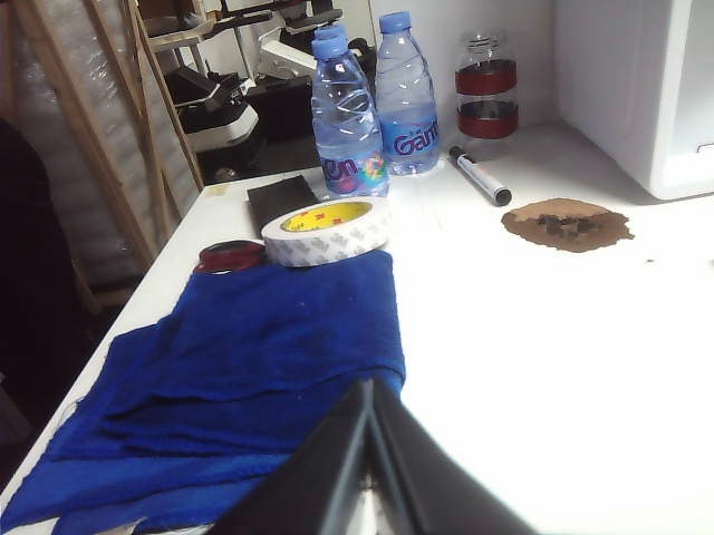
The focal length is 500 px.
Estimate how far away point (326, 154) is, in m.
0.52
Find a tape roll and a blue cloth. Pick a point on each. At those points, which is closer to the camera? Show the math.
Tape roll: pixel (330, 231), depth ≈ 41.7 cm
Blue cloth: pixel (204, 396), depth ≈ 32.9 cm
Depths: 32.9 < 41.7
Answer: blue cloth
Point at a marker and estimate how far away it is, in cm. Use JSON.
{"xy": [499, 194], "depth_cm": 48.7}
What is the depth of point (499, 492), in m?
0.25
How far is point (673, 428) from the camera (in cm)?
26.2
